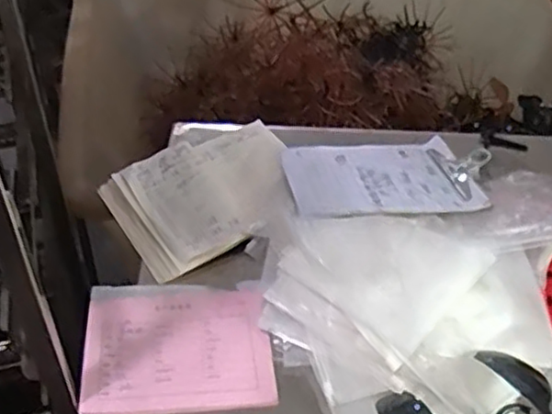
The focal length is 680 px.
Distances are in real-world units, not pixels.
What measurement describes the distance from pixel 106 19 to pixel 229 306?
836 millimetres

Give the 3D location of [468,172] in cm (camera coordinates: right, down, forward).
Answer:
(22.2, -4.1, 79.5)

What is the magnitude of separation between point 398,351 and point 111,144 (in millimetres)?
889

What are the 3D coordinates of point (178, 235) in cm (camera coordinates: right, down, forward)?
(-10.7, 3.1, 73.6)

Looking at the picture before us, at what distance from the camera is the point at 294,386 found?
62.7 cm

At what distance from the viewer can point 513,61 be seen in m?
1.76

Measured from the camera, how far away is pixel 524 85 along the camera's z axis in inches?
70.92

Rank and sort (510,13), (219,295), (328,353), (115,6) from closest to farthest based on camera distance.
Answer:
(328,353) < (219,295) < (115,6) < (510,13)

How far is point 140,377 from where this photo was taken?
0.62 metres

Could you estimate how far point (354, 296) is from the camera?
627mm

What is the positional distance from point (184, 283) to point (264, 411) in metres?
0.17

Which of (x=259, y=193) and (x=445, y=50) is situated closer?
(x=259, y=193)

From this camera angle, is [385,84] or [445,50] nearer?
[385,84]

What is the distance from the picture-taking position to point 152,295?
683 millimetres

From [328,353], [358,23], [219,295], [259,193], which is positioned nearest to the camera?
[328,353]

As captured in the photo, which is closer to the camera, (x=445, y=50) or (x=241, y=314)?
(x=241, y=314)

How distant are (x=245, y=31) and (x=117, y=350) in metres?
1.01

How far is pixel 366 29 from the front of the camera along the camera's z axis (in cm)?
152.7

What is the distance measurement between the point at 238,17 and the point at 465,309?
101.8 cm

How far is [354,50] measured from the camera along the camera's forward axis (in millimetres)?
1362

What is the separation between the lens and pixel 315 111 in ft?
4.28

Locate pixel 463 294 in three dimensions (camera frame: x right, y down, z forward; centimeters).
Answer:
(17.2, 8.0, 64.0)

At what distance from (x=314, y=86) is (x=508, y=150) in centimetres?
47.7
